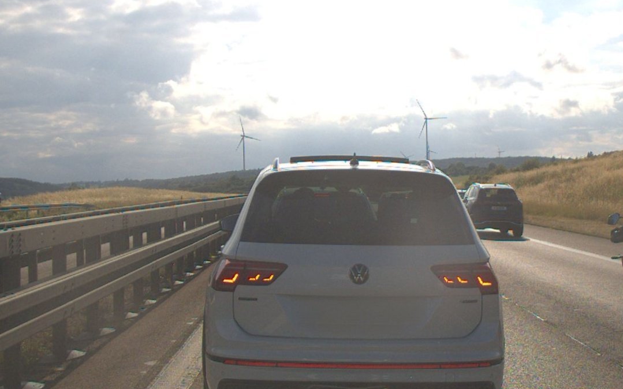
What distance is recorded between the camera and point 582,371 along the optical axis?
769 cm

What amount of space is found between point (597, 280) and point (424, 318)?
1128cm

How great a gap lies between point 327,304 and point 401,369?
0.52 metres

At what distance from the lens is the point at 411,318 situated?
5.35m

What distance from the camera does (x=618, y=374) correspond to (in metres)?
7.58

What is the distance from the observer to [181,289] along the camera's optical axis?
47.2ft

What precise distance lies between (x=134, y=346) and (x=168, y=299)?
14.0 ft

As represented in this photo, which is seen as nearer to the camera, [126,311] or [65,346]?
[65,346]

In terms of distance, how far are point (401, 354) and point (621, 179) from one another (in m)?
56.8

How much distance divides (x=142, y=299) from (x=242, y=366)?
793cm

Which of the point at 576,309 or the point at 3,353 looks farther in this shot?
the point at 576,309

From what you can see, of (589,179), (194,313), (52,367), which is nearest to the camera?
(52,367)

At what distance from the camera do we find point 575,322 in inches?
416

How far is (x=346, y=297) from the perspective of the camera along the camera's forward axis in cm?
518

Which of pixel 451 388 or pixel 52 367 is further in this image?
pixel 52 367

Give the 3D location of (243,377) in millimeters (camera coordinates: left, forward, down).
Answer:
(388, 5410, 1005)

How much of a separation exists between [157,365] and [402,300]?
348cm

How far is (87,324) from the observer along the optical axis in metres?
10.9

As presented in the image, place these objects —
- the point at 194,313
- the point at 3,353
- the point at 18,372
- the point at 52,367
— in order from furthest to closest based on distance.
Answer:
the point at 194,313 → the point at 52,367 → the point at 18,372 → the point at 3,353

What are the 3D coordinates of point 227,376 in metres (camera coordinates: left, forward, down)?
(0.45, 5.09, 0.94)

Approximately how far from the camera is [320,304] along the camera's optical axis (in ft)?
16.6

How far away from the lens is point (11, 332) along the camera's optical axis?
20.5ft

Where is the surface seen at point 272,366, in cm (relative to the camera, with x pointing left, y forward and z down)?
(21, 503, 88)
